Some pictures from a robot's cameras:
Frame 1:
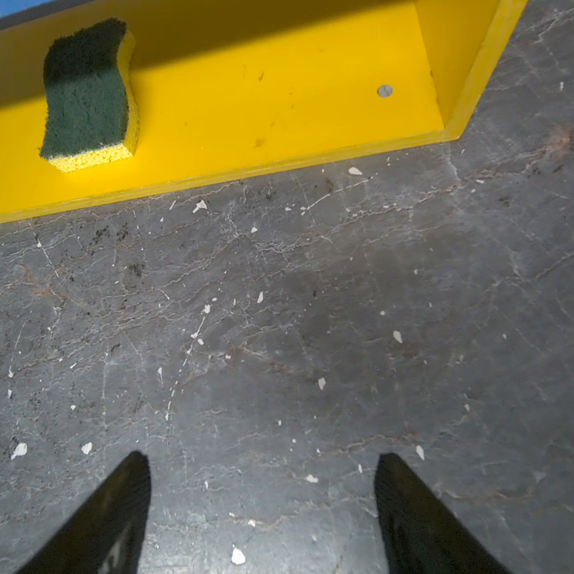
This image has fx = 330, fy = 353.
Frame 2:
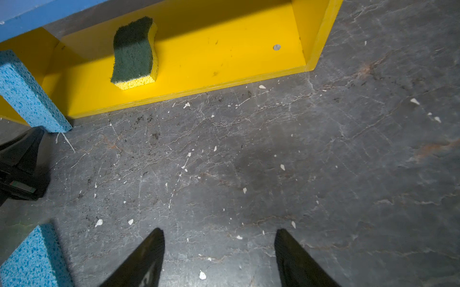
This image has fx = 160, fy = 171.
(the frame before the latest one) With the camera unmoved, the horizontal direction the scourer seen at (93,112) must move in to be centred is right.
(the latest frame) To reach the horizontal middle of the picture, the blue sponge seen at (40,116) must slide right.
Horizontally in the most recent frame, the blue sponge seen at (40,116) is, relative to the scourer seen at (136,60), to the left.
